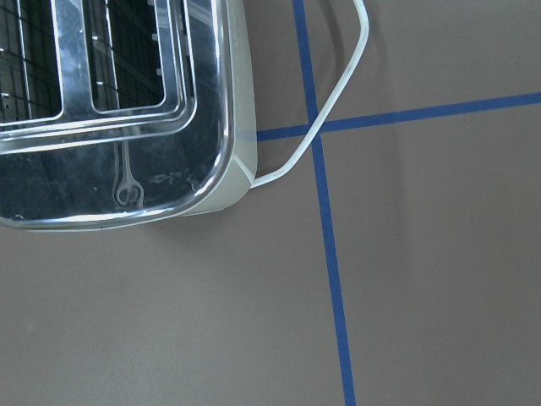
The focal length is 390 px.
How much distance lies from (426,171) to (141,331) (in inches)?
12.30

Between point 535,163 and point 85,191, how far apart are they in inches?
14.76

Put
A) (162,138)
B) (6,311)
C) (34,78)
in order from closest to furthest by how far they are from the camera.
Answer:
(162,138) → (34,78) → (6,311)

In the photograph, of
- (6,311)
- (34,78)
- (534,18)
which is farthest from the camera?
(6,311)

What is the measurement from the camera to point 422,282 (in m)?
0.368

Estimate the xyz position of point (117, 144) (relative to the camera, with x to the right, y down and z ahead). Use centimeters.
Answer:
(-7.6, -3.0, 19.4)

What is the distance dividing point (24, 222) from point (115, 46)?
0.115 m

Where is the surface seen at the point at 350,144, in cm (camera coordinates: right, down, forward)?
(7.5, -5.7, 36.8)

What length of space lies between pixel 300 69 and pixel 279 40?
0.034 m

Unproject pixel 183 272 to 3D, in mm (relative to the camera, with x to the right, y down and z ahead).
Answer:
(-85, 66, 380)

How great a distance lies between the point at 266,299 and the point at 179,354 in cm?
10.1

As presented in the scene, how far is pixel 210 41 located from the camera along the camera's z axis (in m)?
0.194

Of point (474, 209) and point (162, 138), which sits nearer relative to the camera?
point (162, 138)

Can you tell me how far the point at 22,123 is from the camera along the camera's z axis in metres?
0.198

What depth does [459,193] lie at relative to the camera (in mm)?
364

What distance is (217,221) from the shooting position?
0.377m

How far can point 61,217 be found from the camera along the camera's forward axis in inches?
7.76

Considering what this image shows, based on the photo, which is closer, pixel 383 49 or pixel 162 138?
pixel 162 138

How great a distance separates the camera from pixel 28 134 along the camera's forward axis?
19.6 cm

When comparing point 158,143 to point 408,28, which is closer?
point 158,143

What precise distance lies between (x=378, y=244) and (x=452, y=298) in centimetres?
8.5

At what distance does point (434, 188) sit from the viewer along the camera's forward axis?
0.365 m

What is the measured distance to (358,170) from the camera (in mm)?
368
